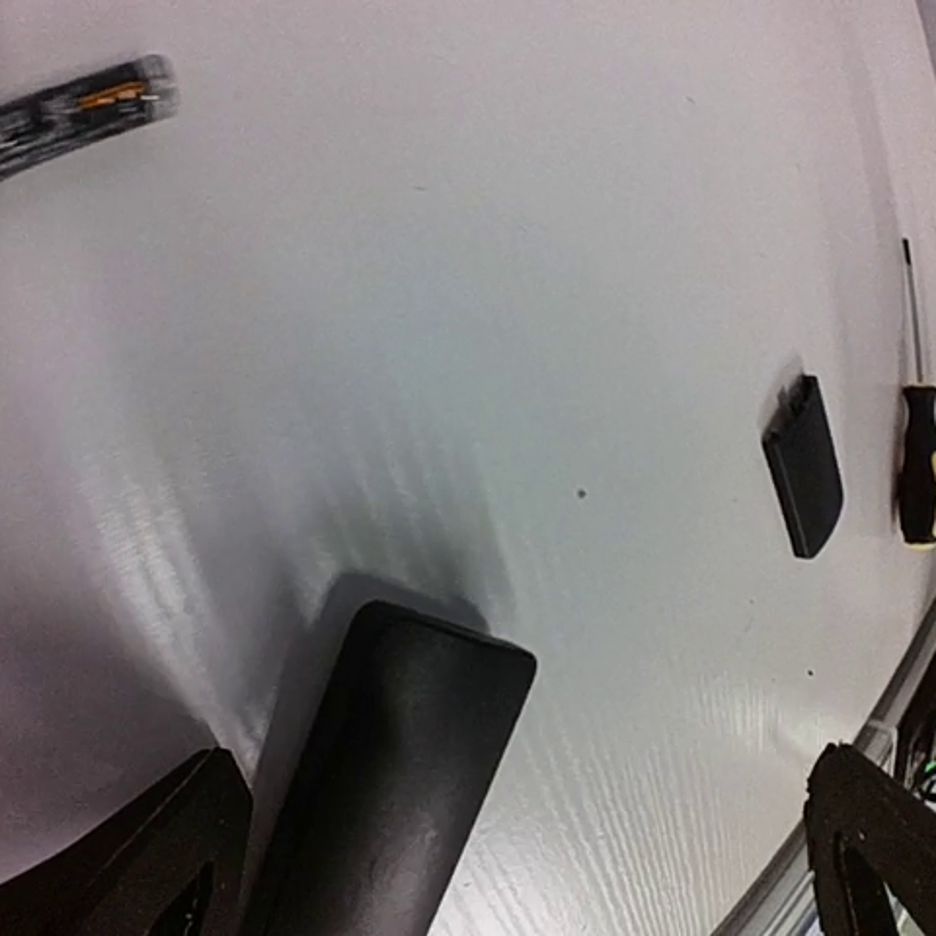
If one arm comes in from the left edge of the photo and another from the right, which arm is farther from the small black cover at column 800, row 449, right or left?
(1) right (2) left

2

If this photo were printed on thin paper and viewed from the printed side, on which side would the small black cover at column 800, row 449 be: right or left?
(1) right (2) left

1

